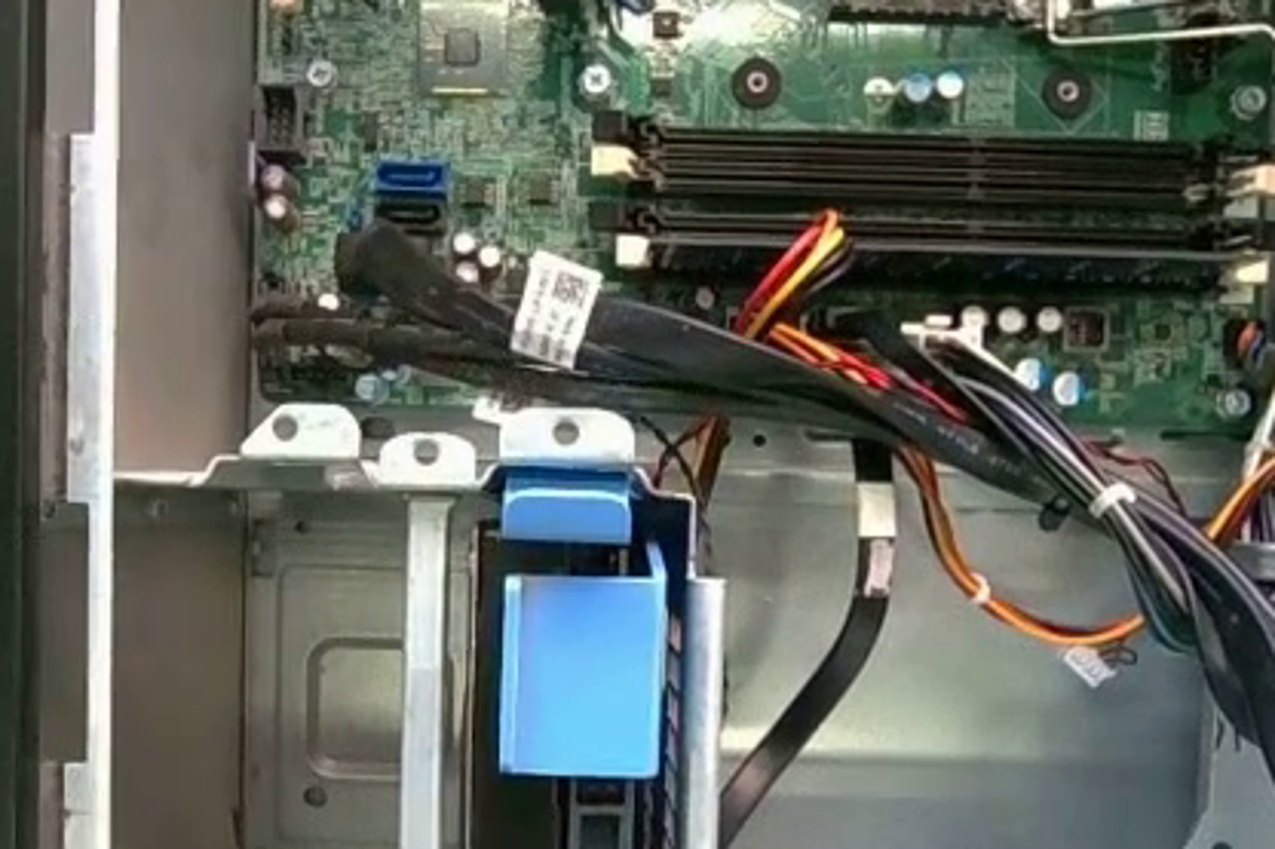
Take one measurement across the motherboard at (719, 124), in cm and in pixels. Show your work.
Actual span ≈ 24.2 cm
Edges: (258, 124), (1270, 124)
Span in the image = 1270 − 258 = 1012 px
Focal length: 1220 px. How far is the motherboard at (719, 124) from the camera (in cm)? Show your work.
Depth = focal length × actual span ÷ span in the image = 1220 × 24.2 ÷ 1012 = 29.2 cm
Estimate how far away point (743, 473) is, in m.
0.305
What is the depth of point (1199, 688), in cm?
31.5
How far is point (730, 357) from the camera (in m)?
0.223
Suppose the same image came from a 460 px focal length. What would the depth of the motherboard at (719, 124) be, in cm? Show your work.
Depth = focal length × actual span ÷ span in the image = 460 × 24.2 ÷ 1012 = 11.0 cm
